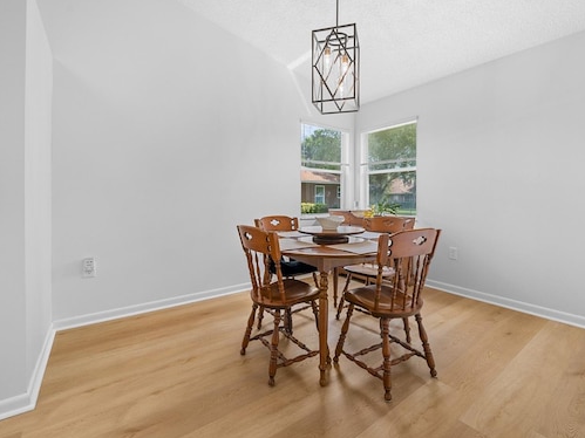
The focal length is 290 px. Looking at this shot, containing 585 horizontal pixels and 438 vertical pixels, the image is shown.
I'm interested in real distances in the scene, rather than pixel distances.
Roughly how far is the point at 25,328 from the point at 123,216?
124cm

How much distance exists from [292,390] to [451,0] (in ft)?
9.82

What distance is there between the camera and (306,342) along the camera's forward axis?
217 cm

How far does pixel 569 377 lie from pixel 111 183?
3535mm

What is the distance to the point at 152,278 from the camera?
9.32 feet

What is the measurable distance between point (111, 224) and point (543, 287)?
3846 millimetres

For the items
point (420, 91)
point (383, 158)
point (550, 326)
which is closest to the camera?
point (550, 326)

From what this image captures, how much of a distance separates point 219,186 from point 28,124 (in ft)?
5.50

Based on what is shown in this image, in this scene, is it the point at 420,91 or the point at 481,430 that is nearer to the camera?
the point at 481,430

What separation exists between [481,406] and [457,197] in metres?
2.25

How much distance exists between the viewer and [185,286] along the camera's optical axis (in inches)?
119

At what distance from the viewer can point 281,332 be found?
81.7 inches

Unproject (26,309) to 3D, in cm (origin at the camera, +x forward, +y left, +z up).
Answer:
(160, 132, -45)

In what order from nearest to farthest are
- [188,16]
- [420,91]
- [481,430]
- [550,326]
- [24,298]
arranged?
[481,430] → [24,298] → [550,326] → [188,16] → [420,91]

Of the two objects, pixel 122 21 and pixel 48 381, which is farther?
pixel 122 21

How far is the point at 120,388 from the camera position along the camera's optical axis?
1749 millimetres

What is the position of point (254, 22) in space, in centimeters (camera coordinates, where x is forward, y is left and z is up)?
(289, 36, 197)

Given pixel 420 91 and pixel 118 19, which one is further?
pixel 420 91

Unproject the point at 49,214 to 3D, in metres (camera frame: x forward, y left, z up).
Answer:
(2.35, 1.79, 0.04)

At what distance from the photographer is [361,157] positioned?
437 cm

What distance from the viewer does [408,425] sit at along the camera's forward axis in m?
1.37

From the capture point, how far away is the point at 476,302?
9.44 ft

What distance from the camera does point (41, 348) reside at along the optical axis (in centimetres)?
202
